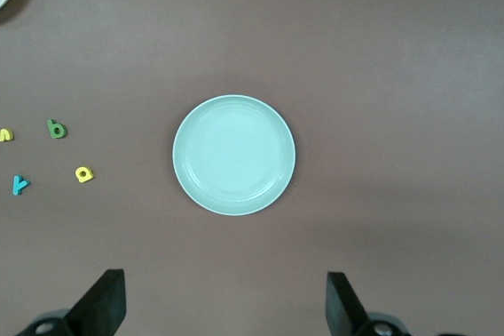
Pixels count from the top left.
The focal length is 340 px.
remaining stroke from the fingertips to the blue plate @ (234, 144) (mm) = 419
